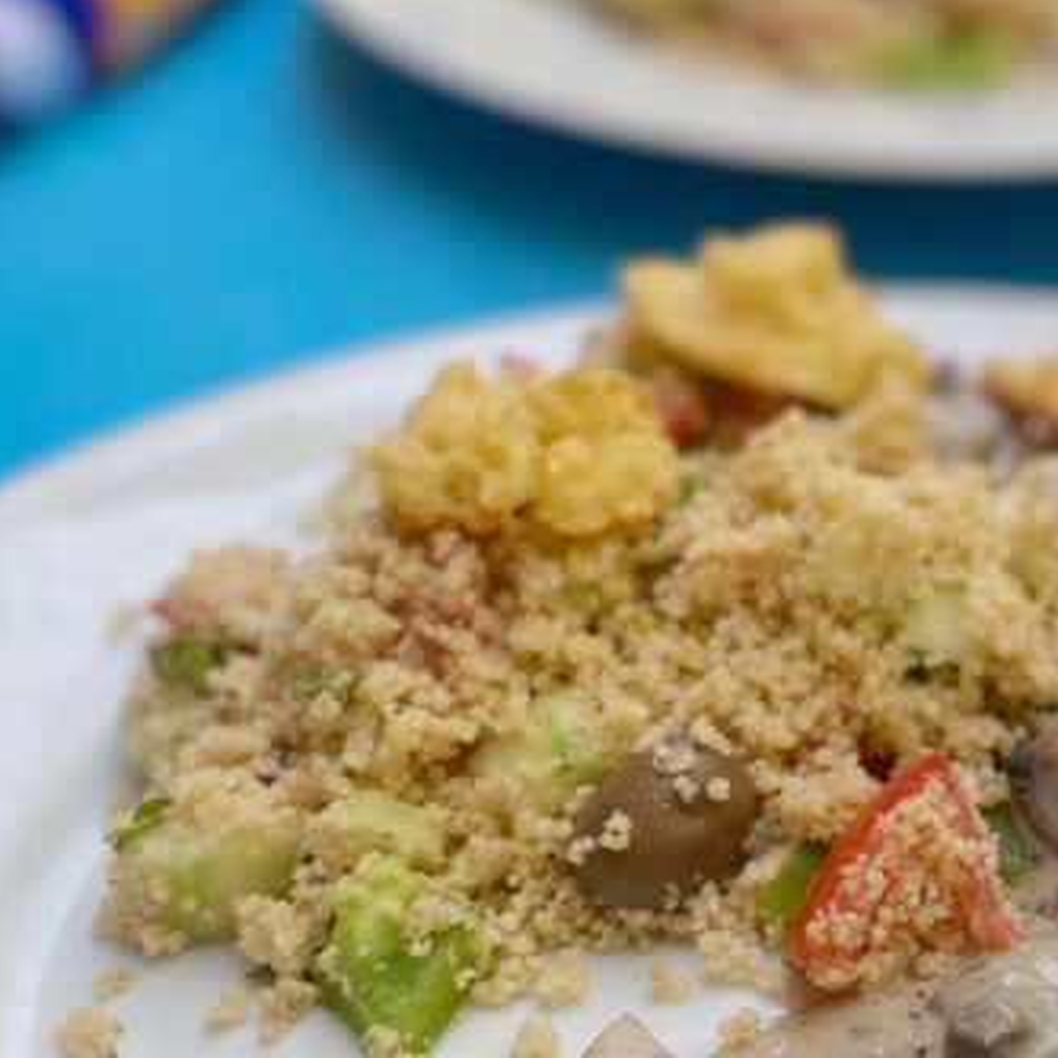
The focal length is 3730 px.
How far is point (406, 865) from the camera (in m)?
0.423
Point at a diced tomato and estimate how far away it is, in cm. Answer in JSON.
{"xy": [900, 855], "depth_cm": 41.8}
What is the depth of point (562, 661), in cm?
43.7
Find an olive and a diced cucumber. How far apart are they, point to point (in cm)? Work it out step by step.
Olive: pixel (667, 823), depth ≈ 42.3 cm
Diced cucumber: pixel (205, 871), depth ≈ 42.3 cm
Difference across the image ≈ 5.3 cm
Depth difference = 42.3 − 42.3 = 0.0 cm
Total distance = √(difference across the image² + depth difference²) = √(5.3² + 0.0²) = 5.3 cm
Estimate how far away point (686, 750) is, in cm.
42.9
